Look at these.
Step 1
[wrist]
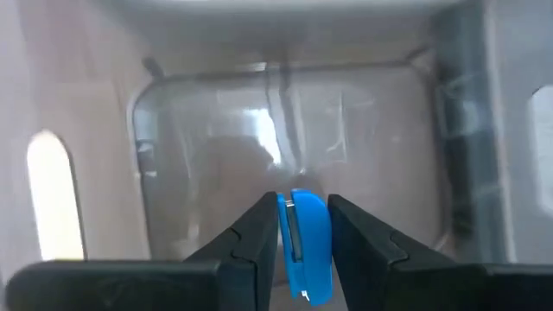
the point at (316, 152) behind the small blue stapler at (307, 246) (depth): 7.0 cm.
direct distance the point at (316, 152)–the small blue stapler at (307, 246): 7.8 cm.
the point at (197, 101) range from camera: 15.1 cm.
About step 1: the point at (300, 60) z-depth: 15.7 cm.
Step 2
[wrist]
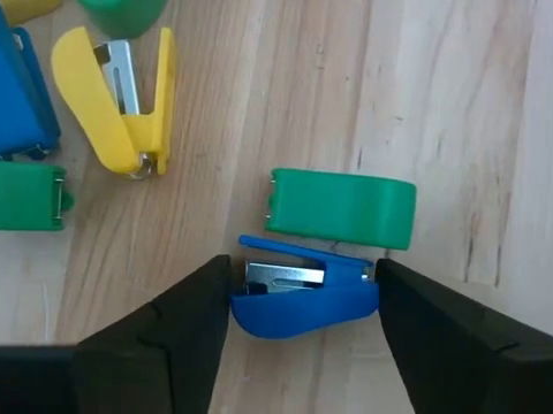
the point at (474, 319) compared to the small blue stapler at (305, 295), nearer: The point at (474, 319).
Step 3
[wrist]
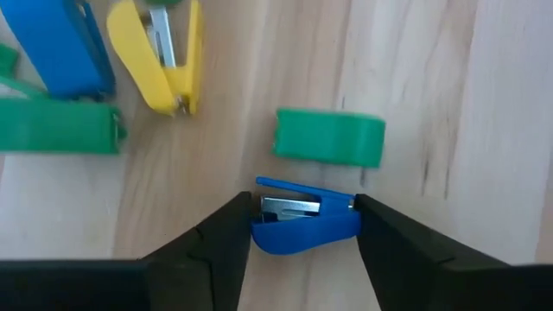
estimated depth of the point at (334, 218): 9.7 cm.
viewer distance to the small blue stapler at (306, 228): 9.6 cm.
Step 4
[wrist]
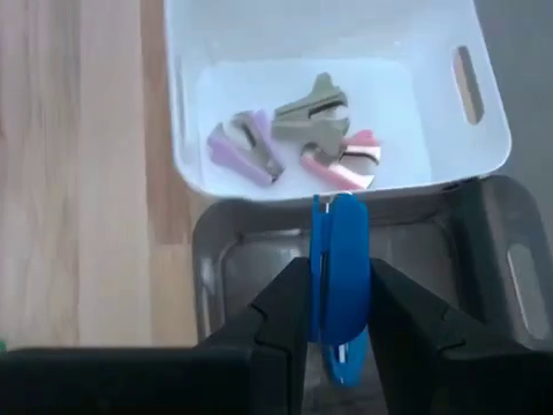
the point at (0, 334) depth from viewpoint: 24.0 cm.
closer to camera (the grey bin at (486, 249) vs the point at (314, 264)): The point at (314, 264).
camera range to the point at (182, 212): 26.9 cm.
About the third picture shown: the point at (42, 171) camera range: 10.6 cm.
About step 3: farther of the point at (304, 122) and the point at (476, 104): The point at (476, 104).
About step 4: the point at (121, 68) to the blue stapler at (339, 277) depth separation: 19.8 cm.
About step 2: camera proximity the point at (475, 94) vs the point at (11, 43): The point at (11, 43).
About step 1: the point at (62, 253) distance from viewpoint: 14.0 cm.
